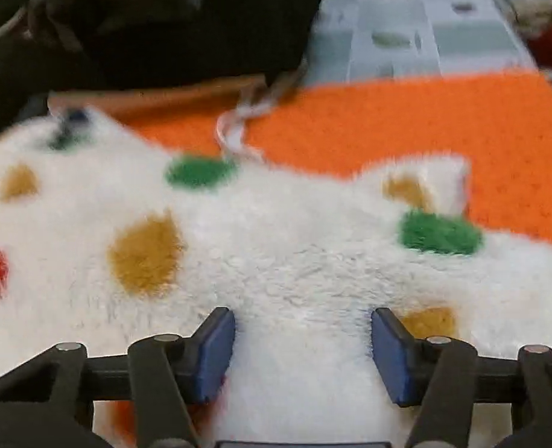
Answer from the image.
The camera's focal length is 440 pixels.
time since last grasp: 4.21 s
am i right that the point at (x=545, y=186) is further from camera than the point at (x=292, y=20)
(yes/no)

no

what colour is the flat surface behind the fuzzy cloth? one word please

orange

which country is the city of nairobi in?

kenya

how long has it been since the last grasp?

it has been 4.21 seconds since the last grasp.

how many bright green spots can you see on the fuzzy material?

there are two bright green spots.

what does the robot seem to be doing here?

it seems to be handling a soft spotted cloth, maybe to pick it up or fold it.

